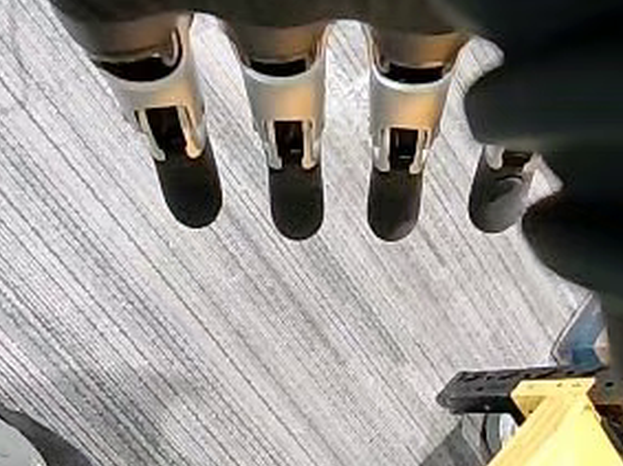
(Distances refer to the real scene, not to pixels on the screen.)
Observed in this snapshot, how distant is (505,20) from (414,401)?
69.1 cm

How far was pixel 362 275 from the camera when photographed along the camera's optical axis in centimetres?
71.6

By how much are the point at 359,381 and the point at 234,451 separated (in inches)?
6.04

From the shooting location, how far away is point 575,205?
2.50 inches

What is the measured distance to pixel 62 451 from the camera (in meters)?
0.553

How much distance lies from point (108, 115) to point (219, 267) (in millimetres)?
165

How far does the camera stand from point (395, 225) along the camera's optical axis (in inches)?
7.19

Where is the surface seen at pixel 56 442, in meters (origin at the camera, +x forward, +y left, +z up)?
(0.553, 0.214, -0.178)

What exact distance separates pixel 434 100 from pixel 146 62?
5.9 cm

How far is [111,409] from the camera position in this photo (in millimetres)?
576

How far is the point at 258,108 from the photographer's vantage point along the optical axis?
0.533 feet

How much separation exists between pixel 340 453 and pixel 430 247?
0.854 ft

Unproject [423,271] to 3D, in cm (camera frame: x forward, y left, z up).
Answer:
(75.6, -12.7, -4.7)

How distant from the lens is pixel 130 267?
0.612 m

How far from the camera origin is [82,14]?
0.102m

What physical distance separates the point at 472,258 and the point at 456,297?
56mm

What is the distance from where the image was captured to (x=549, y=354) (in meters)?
0.827

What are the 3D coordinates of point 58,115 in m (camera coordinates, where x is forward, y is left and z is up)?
(0.617, 0.219, 0.097)
